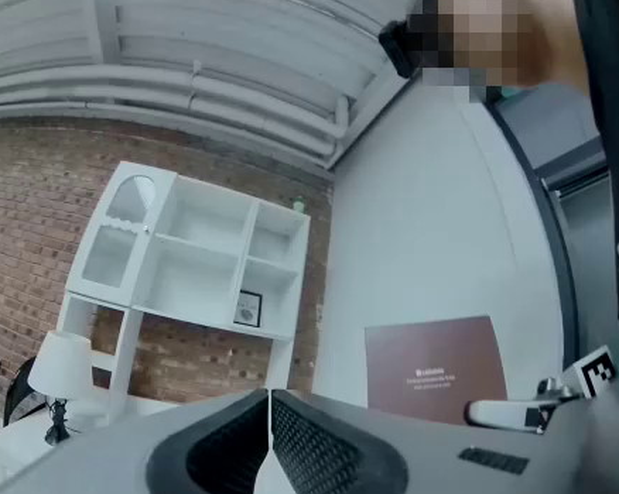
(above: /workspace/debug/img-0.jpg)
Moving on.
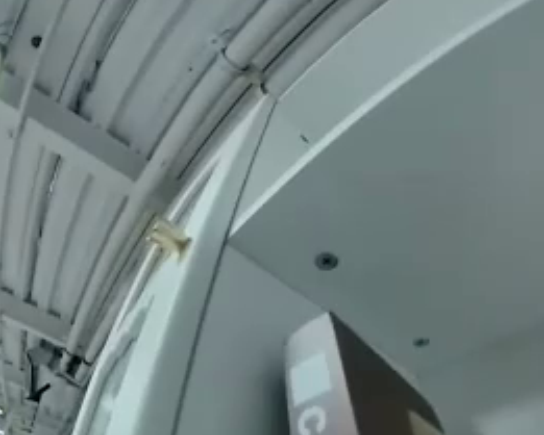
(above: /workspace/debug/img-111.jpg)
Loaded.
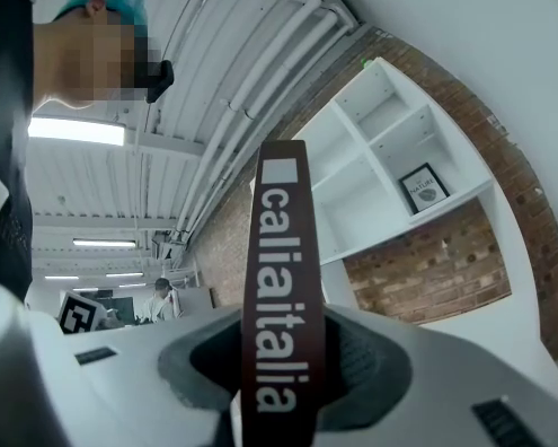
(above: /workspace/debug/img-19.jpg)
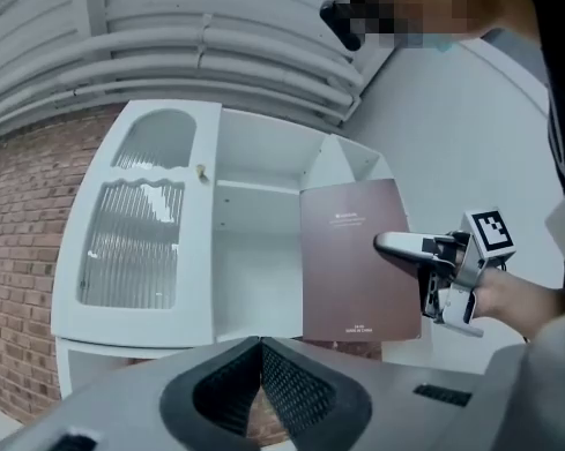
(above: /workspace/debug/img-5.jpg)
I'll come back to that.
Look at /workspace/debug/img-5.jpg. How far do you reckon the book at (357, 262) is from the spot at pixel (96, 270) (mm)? 419
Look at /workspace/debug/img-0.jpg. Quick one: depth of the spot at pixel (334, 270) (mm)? 1390
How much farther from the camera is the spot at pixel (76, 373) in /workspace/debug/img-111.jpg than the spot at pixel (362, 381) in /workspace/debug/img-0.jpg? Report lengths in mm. 1322
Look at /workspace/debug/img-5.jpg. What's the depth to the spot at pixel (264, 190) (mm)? 406
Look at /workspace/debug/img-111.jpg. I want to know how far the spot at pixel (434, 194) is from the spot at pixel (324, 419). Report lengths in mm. 130
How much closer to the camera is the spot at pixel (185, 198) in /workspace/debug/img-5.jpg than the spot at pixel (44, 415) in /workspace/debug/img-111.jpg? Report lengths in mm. 2362
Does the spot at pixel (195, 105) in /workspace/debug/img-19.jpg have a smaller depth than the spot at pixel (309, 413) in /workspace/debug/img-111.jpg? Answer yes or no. no
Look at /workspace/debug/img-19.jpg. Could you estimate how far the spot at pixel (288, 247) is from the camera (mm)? 86
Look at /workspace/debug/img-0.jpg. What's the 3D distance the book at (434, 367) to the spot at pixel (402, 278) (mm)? 756
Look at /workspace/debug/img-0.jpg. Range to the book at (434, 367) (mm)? 209
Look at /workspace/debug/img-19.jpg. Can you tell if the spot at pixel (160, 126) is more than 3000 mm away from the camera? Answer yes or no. no
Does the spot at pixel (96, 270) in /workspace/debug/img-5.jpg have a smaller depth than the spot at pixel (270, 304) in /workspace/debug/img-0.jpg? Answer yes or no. yes
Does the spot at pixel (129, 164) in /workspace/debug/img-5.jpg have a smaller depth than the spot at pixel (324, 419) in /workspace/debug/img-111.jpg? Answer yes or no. no
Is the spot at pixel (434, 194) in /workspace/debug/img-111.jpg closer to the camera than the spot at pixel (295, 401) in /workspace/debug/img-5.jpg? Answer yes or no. no
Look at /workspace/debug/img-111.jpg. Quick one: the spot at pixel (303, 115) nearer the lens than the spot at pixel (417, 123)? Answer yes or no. no
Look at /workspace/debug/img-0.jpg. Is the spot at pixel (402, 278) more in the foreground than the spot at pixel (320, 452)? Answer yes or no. no
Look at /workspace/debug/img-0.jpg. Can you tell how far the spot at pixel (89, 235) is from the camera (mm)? 592
